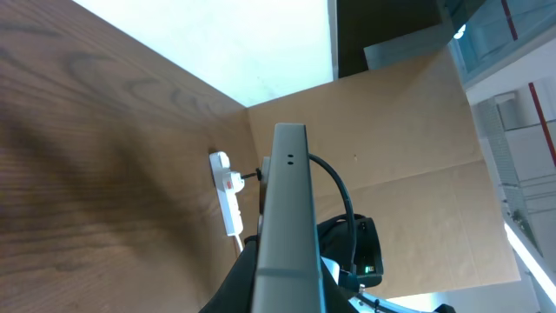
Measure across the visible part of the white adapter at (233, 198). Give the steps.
True span ≈ 20.3 cm
Edge pixels: (222, 152), (241, 231)
Span in the image = √((241 − 222)² + (231 − 152)²) = 81 px
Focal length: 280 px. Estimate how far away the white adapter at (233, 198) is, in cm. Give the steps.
Distance = focal length × true span / span in the image = 280 × 20.3 / 81 = 70.2 cm
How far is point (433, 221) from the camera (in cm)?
95.9
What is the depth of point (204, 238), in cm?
57.7
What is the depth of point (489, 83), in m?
2.46
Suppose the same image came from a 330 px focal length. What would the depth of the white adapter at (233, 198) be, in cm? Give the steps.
Distance = focal length × true span / span in the image = 330 × 20.3 / 81 = 82.7 cm
